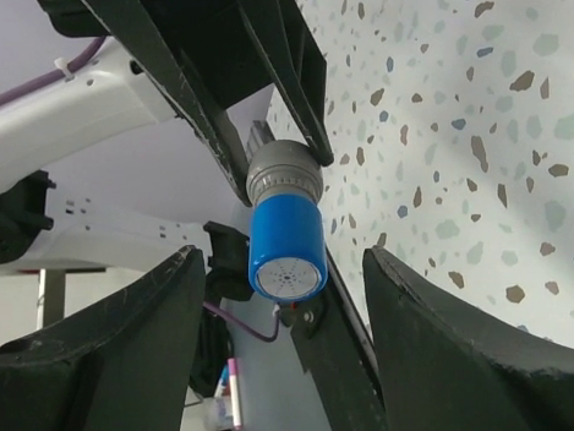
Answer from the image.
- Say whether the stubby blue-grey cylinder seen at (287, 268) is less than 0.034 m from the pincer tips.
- Yes.
